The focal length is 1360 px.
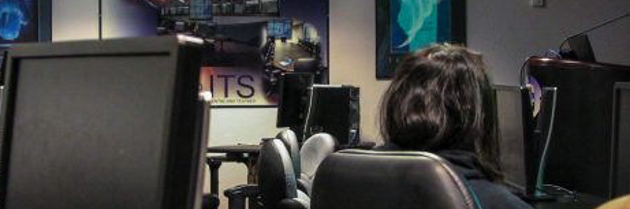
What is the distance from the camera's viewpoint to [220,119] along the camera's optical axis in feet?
30.9

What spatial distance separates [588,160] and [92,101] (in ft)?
15.5

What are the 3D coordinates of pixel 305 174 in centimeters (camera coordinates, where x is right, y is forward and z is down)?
(-4, 528, 27)

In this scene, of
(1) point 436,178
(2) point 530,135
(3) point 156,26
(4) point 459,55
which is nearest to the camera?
(1) point 436,178

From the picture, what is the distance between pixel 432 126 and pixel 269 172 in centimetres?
151

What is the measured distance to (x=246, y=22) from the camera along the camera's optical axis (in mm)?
9341

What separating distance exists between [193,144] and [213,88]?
810 centimetres

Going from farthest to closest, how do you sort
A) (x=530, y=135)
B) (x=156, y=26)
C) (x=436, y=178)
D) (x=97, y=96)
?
(x=156, y=26), (x=530, y=135), (x=436, y=178), (x=97, y=96)

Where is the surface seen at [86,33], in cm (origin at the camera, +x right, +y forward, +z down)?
(-156, 926, -49)

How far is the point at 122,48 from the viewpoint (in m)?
1.43

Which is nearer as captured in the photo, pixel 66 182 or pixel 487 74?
pixel 66 182

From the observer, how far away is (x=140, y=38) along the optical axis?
1.38 meters

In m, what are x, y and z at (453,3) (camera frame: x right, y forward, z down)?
(0.96, 9.53, -0.71)

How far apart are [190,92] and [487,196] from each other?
145 cm

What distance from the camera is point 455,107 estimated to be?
2.94 metres

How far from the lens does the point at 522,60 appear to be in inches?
380

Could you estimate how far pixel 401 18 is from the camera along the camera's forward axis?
31.1ft

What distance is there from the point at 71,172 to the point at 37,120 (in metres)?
0.13

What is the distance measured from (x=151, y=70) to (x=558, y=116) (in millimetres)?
5063

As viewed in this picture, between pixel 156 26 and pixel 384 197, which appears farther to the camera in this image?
pixel 156 26

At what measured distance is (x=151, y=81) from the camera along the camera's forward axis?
4.43ft

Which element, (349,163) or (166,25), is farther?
(166,25)

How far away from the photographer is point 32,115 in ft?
5.32
